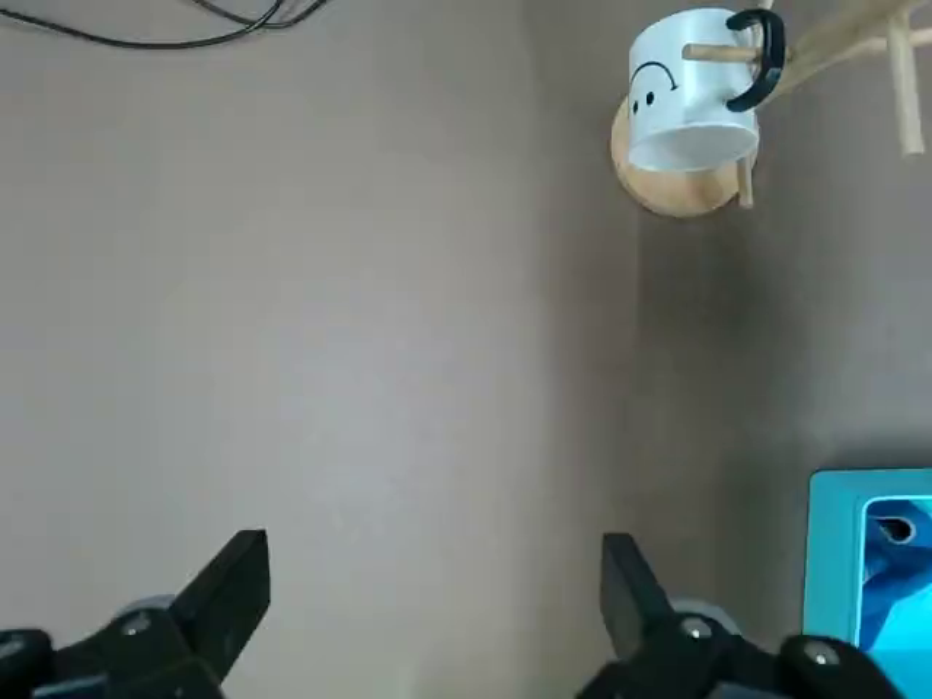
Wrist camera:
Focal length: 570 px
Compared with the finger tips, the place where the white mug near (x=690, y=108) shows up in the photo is higher.
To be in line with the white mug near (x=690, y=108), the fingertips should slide 0.155 m right.
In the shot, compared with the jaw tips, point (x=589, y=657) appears lower.
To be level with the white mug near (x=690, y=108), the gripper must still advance 0.253 m.
